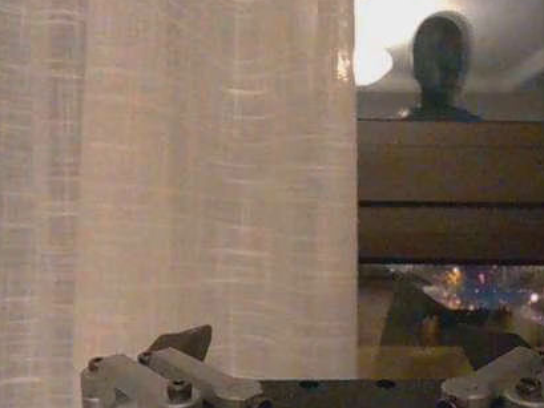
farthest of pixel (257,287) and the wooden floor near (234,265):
no wooden floor in this image
lens-to-pixel (381,295) distance:
50.2 centimeters
sensor-to-curtain near (121,128) distance:
29.3 centimeters
